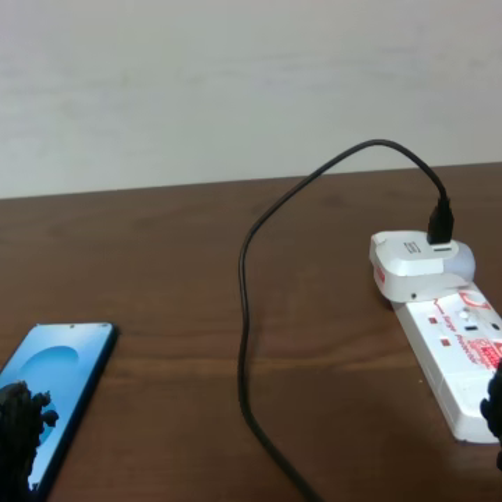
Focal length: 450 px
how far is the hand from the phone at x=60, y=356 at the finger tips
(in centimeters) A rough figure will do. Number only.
29

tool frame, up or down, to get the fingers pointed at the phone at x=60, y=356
down

